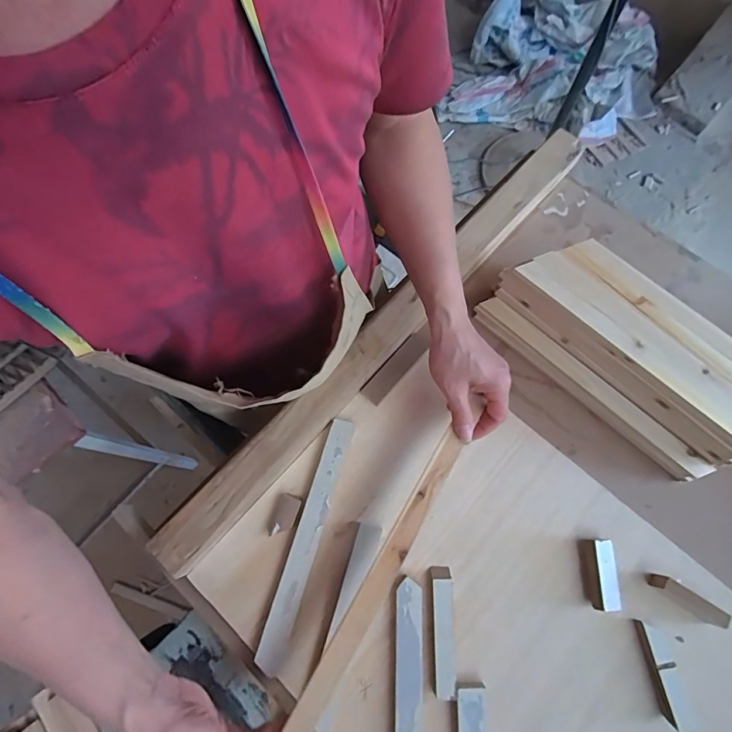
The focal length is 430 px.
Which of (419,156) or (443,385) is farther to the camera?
(443,385)

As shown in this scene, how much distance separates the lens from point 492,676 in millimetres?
491

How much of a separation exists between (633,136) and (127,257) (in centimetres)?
217.2

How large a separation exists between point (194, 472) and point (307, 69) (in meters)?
1.454

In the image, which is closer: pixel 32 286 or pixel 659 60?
pixel 32 286

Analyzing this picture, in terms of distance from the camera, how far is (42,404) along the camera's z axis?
0.721 meters

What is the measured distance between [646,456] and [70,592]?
66.3cm

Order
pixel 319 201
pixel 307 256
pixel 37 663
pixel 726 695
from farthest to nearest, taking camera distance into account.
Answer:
pixel 726 695 → pixel 37 663 → pixel 307 256 → pixel 319 201

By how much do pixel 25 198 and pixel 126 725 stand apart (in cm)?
40.2

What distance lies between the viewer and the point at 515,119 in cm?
181.7

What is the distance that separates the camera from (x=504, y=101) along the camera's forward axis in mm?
1809

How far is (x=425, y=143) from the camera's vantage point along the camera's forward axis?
44.0 centimetres

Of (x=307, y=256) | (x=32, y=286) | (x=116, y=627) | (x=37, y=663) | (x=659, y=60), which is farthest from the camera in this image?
(x=659, y=60)

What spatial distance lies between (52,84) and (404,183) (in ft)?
1.139

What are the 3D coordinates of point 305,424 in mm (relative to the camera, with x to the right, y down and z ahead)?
(-76, 75, 552)

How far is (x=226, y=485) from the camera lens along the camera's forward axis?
525mm

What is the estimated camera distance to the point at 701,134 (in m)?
1.790

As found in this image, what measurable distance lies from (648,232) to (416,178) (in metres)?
0.466

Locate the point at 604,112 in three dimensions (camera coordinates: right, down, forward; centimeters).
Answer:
(96.7, -102.8, 175.4)

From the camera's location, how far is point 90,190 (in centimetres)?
18.4

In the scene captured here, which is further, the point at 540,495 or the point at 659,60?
the point at 659,60

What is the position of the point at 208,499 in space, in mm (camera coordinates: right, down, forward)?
(-190, 161, 521)

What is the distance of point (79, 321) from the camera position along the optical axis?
0.242m
